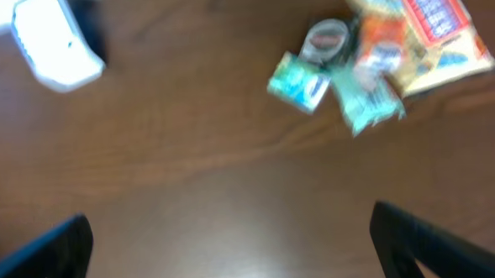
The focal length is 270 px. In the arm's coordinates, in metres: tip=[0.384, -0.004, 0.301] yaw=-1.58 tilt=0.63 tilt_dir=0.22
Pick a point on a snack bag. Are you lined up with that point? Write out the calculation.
Snack bag: pixel (447, 55)
Spot straight below the gripper: (259, 194)
Error right in the picture ≈ 0.238 m
Error up in the picture ≈ 0.172 m
Picture right, in the arm's axes = (cos(yaw), sin(yaw)) = (cos(-1.58), sin(-1.58)) = (-0.009, -1.000)
Picture up, in the arm's axes = (-sin(yaw), cos(yaw)) = (1.000, -0.009)
Move = error right × picture right + error up × picture up = 0.238 × (-0.009, -1.000) + 0.172 × (1.000, -0.009) = (0.170, -0.240) m
Target = tip + move = (0.384, -0.004) + (0.170, -0.240) = (0.554, -0.244) m
Distance to move = √(0.170² + (-0.240)²) = 0.294 m
Lined up (within 0.02 m)? 0.294 ≥ 0.02, so no
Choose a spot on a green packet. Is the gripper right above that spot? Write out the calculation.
Green packet: pixel (299, 81)
Spot straight below the gripper: (259, 194)
Error right in the picture ≈ 0.062 m
Error up in the picture ≈ 0.157 m
Picture right, in the arm's axes = (cos(yaw), sin(yaw)) = (cos(-1.58), sin(-1.58)) = (-0.009, -1.000)
Picture up, in the arm's axes = (-sin(yaw), cos(yaw)) = (1.000, -0.009)
Move = error right × picture right + error up × picture up = 0.062 × (-0.009, -1.000) + 0.157 × (1.000, -0.009) = (0.156, -0.063) m
Target = tip + move = (0.384, -0.004) + (0.156, -0.063) = (0.540, -0.067) m
Distance to move = √(0.156² + (-0.063)²) = 0.168 m
Lined up (within 0.02 m)? 0.168 ≥ 0.02, so no
